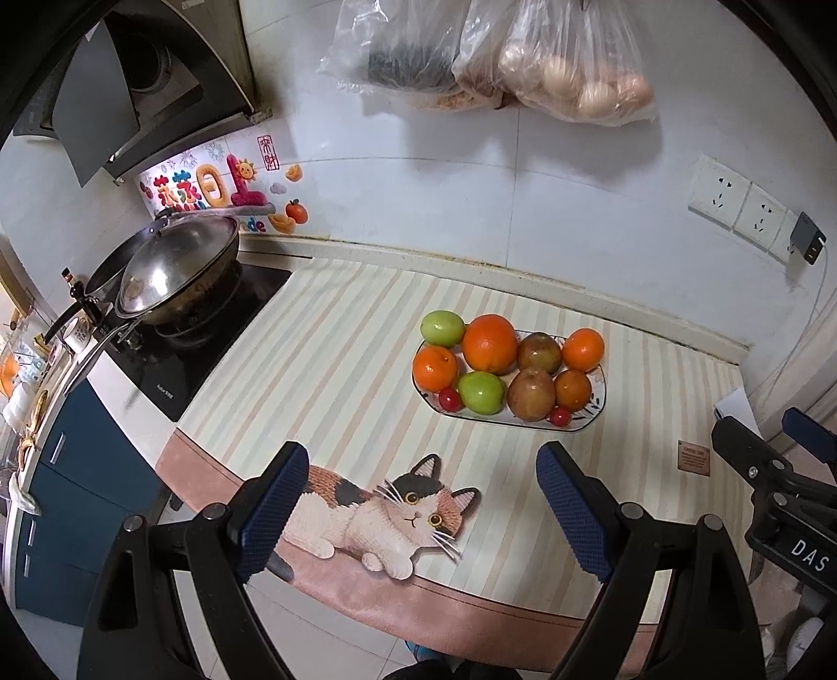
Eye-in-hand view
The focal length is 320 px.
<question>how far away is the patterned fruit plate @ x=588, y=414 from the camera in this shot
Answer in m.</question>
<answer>I'd say 0.386 meters.</answer>
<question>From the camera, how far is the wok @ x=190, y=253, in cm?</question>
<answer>About 45.6 centimeters.</answer>
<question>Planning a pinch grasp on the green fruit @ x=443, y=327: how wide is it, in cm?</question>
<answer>Around 5.9 centimeters across.</answer>
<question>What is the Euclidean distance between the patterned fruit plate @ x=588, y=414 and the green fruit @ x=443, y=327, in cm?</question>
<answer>roughly 23.2 centimeters</answer>
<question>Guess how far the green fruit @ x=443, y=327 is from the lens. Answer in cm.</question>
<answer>Somewhere near 43.2 centimeters.</answer>
